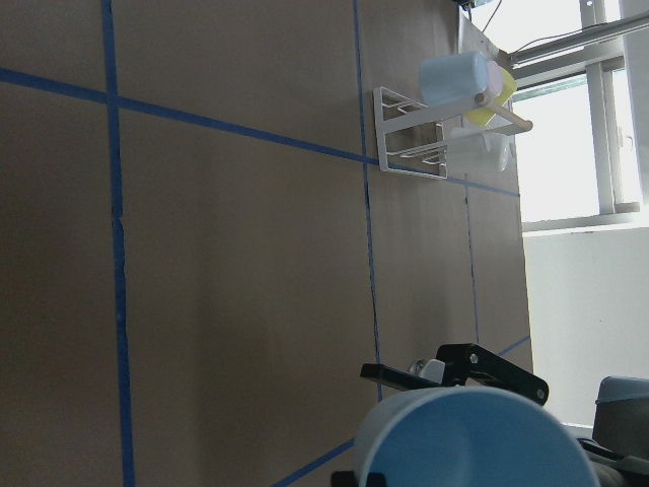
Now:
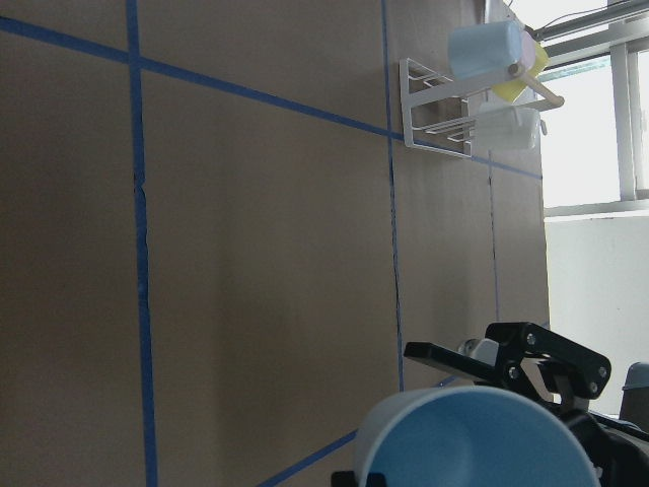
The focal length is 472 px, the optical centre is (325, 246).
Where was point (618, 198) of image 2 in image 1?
[597, 212]
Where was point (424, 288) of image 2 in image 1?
[402, 307]
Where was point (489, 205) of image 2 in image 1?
[466, 224]
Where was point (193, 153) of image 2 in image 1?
[170, 186]
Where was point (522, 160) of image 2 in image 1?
[499, 179]
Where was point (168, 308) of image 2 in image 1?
[146, 336]
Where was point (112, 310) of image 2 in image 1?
[90, 340]
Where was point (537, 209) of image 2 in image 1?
[515, 226]
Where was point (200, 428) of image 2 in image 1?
[178, 452]
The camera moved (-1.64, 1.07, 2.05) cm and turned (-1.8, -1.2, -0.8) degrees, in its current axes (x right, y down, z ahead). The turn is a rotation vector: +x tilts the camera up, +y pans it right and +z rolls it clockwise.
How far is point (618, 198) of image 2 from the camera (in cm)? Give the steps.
Same point in image 1: (597, 212)
Lens distortion: small
Without the rotation = (597, 212) rotated by (1.8, 1.2, 0.8) degrees = (612, 200)
Disparity in x = 612 - 618 = -6 px, too small to triangulate
Depth by eye ≈ 236.5 cm
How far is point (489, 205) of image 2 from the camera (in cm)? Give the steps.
Same point in image 1: (466, 224)
Lens distortion: small
Without the rotation = (466, 224) rotated by (1.8, 1.2, 0.8) degrees = (478, 211)
Disparity in x = 478 - 489 = -11 px
Pixels from centre = 478 - 325 = 153 px
Depth = (focal length × move right - pixels from centre × move ahead) / disparity = (472 × (-1.64) - 153 × 2.05) / (-11) = (-774.08 - 313.65) / (-11) = -1087.73 / (-11) = 98.9 cm
